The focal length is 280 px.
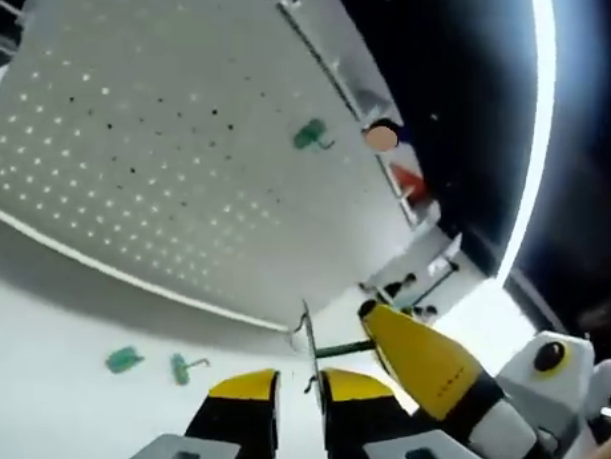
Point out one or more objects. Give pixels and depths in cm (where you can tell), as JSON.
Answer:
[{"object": "white pegboard", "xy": [133, 137], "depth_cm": 23.4}, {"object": "green hook assembly", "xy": [335, 347]}]

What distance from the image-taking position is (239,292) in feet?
1.55

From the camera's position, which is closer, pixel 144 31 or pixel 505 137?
pixel 144 31

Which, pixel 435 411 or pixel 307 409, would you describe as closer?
pixel 435 411

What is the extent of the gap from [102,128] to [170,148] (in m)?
0.08

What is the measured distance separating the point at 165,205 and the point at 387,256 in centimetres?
48.3

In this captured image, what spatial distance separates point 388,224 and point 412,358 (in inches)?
18.71

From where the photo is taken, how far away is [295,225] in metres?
0.42

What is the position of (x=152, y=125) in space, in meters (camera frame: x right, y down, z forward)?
(-0.151, -0.104, 0.237)

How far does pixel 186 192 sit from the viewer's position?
0.30 metres

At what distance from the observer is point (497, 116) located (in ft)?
7.20

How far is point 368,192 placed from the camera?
1.470ft

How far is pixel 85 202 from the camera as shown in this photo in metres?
0.25

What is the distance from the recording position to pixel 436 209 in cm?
478.9

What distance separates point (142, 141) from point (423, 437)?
306 millimetres

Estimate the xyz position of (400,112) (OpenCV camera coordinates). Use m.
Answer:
(1.293, -1.586, 3.459)

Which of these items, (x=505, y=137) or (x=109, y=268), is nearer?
(x=109, y=268)

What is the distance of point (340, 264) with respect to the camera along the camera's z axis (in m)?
0.55
